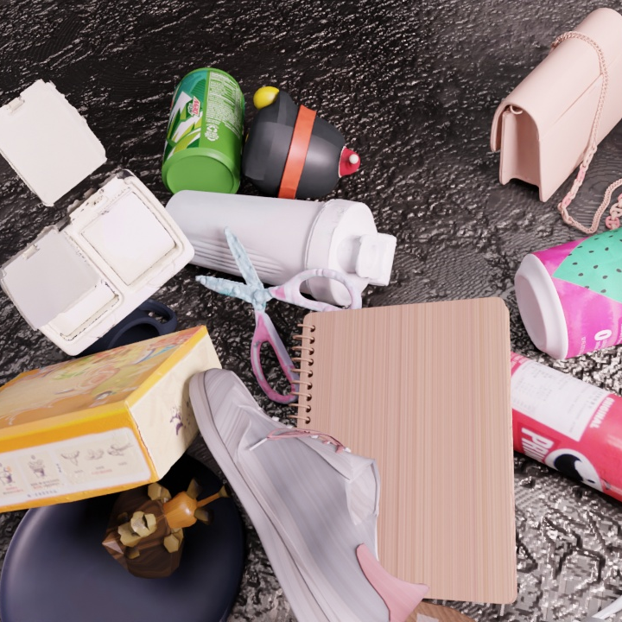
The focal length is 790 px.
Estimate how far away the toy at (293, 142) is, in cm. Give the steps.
Edges: (241, 162), (359, 162)
Physical span parallel to the image plane ≈ 12.1 cm
Span in pixels = 359 - 241 = 118 px
Depth = focal length × physical span / span in pixels = 790 × 12.1 / 118 = 81.0 cm
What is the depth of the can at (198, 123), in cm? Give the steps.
Edges: (208, 67), (200, 191)
Physical span parallel to the image plane ≈ 13.5 cm
Span in pixels = √((208 - 200)² + (191 - 67)²) = 124 px
Depth = focal length × physical span / span in pixels = 790 × 13.5 / 124 = 86.0 cm
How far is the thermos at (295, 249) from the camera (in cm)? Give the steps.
Edges: (179, 226), (396, 239)
Physical span parallel to the image plane ≈ 20.5 cm
Span in pixels = √((396 - 179)² + (239 - 226)²) = 217 px
Depth = focal length × physical span / span in pixels = 790 × 20.5 / 217 = 74.6 cm
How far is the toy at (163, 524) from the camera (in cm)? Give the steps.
Edges: (194, 479), (127, 571)
Physical span parallel to the image plane ≈ 8.4 cm
Span in pixels = √((194 - 127)² + (571 - 479)²) = 114 px
Depth = focal length × physical span / span in pixels = 790 × 8.4 / 114 = 58.2 cm
